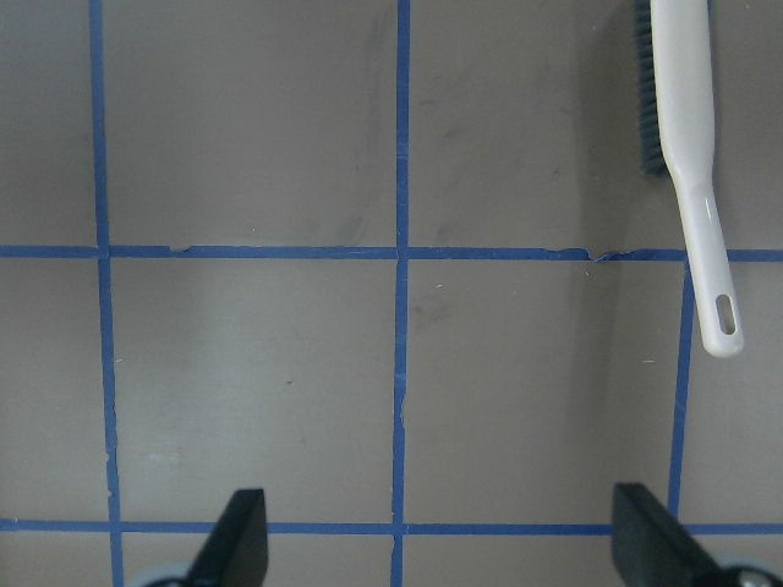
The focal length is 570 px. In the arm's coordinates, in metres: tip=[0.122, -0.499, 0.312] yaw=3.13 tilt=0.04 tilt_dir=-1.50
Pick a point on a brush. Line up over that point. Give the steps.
Brush: at (684, 147)
Going straight down, the gripper lands at: (411, 344)
Offset right in the image ≈ 0.196 m
Offset up in the image ≈ 0.148 m
Image right, in the arm's axes = (cos(yaw), sin(yaw)) = (cos(3.13), sin(3.13)) = (-1.000, 0.012)
Image up, in the arm's axes = (-sin(yaw), cos(yaw)) = (-0.012, -1.000)
Move = offset right · image right + offset up · image up = 0.196 · (-1.000, 0.012) + 0.148 · (-0.012, -1.000) = (-0.198, -0.146) m
Target = tip + move = (0.122, -0.499) + (-0.198, -0.146) = (-0.076, -0.645) m
Length of the move = √((-0.198)² + (-0.146)²) = 0.246 m
Lined up before moving (within 0.02 m)? 0.246 ≥ 0.02, so no
